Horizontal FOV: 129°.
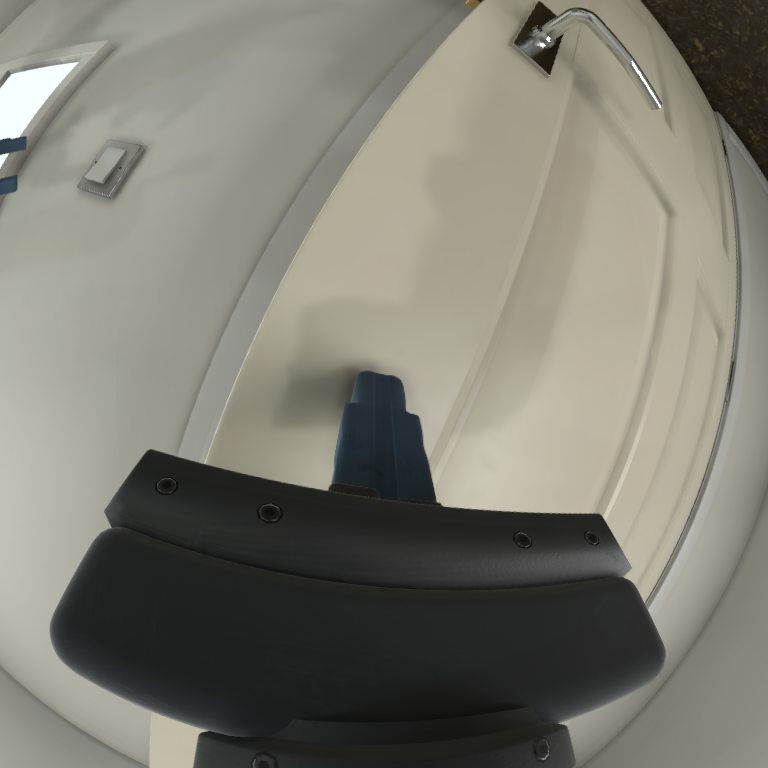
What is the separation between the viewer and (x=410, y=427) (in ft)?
0.374

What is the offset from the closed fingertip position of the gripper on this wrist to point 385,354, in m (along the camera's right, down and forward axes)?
(0.004, -0.018, 0.006)

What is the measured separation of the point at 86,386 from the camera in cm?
30.9

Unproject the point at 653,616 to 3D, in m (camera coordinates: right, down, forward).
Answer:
(0.560, 0.483, 0.431)

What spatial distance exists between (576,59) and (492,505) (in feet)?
1.401

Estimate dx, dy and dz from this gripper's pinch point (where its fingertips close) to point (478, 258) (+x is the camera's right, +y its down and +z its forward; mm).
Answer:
(55, -72, 19)

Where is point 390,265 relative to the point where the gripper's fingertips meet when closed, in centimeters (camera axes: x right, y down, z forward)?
(0.7, -5.9, 0.1)

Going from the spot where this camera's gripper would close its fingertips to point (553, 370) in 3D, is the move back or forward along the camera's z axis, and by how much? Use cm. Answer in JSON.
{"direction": "forward", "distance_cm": 5.8}

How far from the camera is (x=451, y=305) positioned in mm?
168

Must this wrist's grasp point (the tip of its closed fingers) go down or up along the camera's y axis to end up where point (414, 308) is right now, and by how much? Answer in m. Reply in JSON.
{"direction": "up", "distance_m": 0.040}

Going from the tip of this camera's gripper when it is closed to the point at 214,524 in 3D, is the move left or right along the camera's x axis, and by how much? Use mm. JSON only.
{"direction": "left", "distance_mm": 25}

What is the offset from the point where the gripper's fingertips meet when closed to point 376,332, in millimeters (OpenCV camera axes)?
(0, -27, 3)

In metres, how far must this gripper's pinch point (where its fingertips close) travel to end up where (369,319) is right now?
0.033

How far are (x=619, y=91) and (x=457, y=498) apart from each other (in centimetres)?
47.2

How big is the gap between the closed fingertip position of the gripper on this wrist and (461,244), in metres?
0.090

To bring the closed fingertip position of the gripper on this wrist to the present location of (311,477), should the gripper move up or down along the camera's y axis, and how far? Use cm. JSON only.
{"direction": "down", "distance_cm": 4.0}

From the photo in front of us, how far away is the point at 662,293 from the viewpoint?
285 millimetres

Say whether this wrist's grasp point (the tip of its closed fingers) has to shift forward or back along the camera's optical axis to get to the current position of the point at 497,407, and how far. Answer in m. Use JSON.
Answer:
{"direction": "forward", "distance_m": 0.047}

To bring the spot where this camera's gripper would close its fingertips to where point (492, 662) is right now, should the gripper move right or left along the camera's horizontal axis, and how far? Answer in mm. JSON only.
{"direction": "right", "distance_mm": 20}

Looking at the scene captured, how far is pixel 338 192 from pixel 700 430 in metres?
0.665
